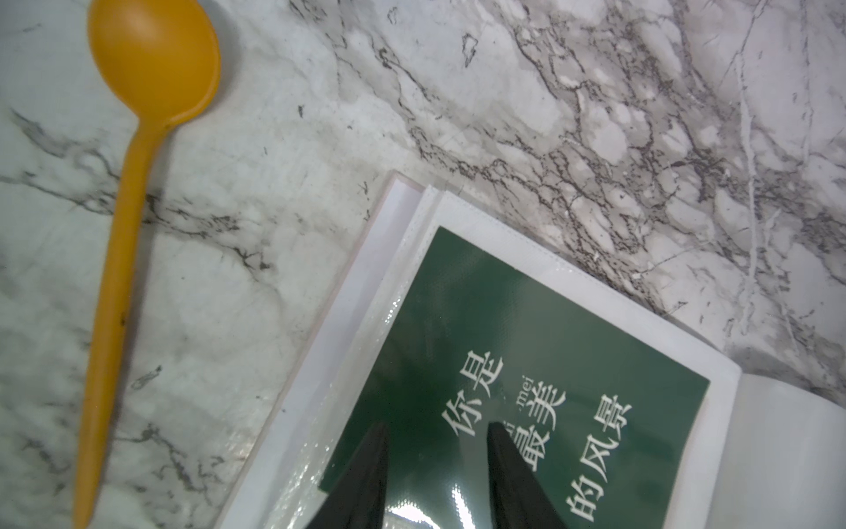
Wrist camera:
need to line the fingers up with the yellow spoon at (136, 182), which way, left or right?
Left.

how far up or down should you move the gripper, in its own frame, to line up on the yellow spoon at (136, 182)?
Up 0.067 meters.

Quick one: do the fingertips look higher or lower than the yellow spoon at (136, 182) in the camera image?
Lower.

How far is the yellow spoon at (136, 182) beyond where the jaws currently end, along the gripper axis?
Approx. 0.040 meters.

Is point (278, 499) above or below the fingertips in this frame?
Below.

